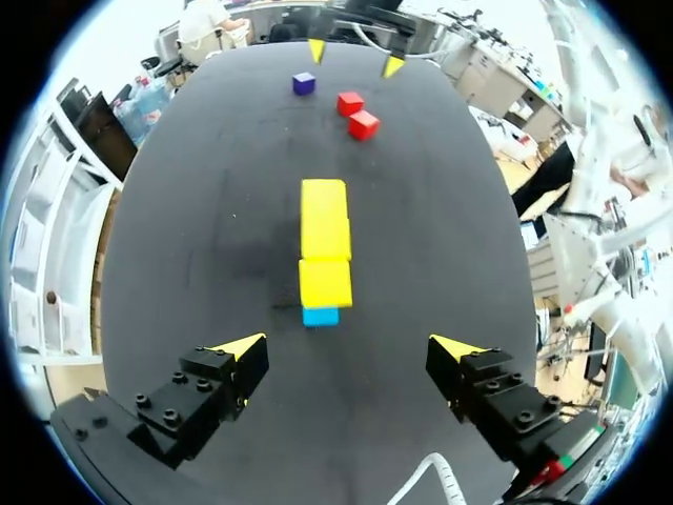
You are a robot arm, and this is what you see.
How wide must the gripper open to fit around the yellow cube seen at (x=323, y=279) in cm? Number only.
3.2
